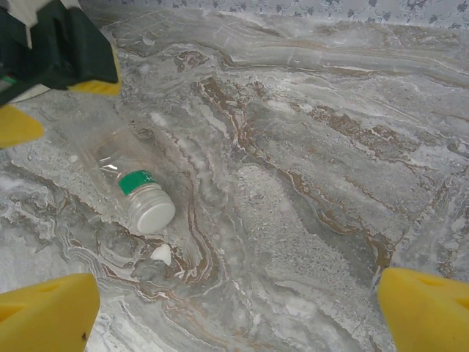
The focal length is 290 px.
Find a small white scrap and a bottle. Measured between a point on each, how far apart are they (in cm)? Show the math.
Small white scrap: pixel (162, 253), depth ≈ 27.3 cm
Bottle: pixel (116, 160), depth ≈ 34.0 cm
Difference across the image ≈ 11.7 cm
Depth difference = 34.0 - 27.3 = 6.7 cm
Straight-line distance = √(difference across the image² + depth difference²) = √(11.7² + 6.7²) = 13.5 cm
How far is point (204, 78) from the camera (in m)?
0.40
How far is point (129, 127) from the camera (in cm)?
36.6
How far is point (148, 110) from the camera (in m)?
0.38
